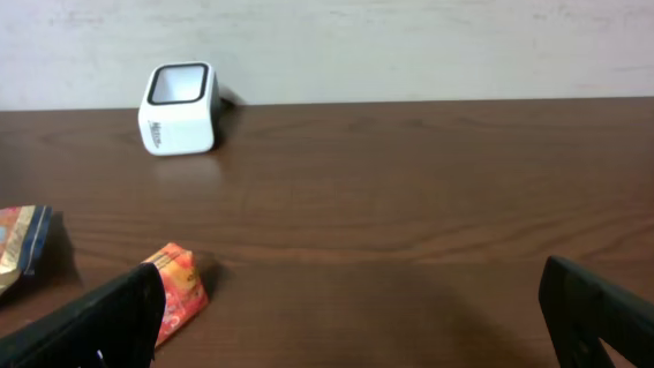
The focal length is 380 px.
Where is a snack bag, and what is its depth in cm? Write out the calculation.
Position in the image: (172, 258)
Edges: (171, 243), (182, 325)
Size in pixels = √((182 - 171)² + (325 - 243)²) = 83 px
Real size ≈ 5.8 cm
Distance from the camera = focal length · real size / size in pixels = 380 · 5.8 / 83 = 26.6 cm
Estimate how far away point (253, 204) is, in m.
0.388
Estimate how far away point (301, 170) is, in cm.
44.1
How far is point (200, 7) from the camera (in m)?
0.531
